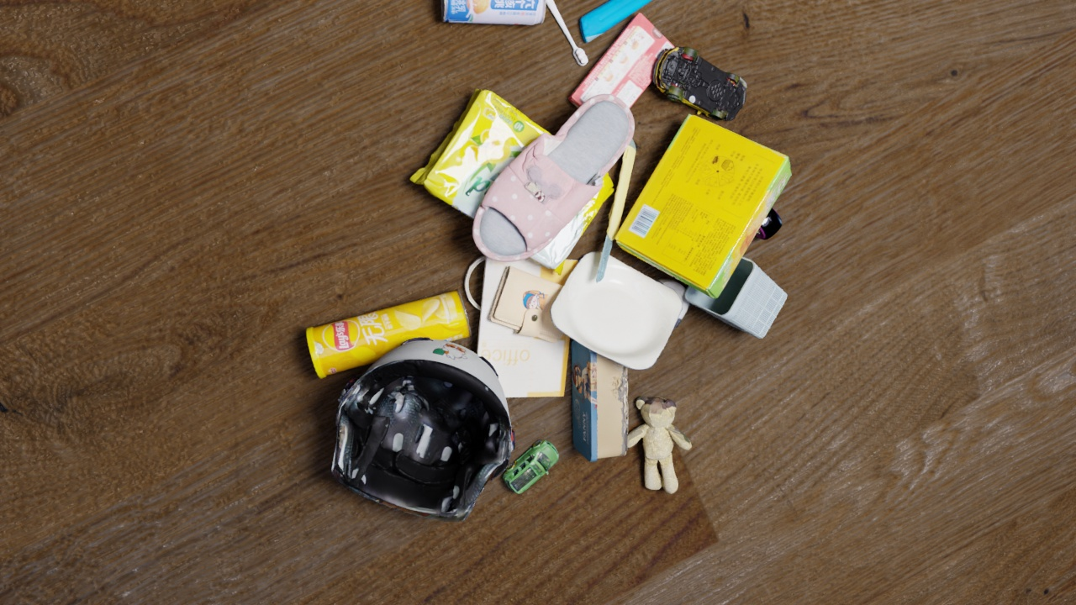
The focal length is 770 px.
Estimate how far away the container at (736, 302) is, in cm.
112.4
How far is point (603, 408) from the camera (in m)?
1.090
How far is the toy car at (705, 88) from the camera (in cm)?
109.5
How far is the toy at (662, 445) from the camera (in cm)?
117.2
